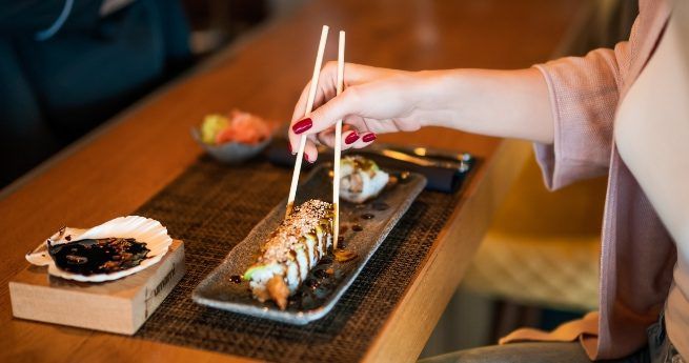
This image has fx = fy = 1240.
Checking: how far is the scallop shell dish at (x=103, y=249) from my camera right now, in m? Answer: Around 1.104 m.
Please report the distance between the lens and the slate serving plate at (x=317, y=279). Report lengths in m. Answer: About 1.115 m.
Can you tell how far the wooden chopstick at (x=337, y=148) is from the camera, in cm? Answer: The camera is 117.1 cm from the wooden chopstick at (x=337, y=148).
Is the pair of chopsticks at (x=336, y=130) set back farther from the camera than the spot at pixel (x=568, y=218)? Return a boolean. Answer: False
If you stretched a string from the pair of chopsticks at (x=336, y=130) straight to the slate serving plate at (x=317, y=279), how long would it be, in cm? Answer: Approximately 15.6 cm.
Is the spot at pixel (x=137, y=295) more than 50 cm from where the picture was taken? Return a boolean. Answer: True
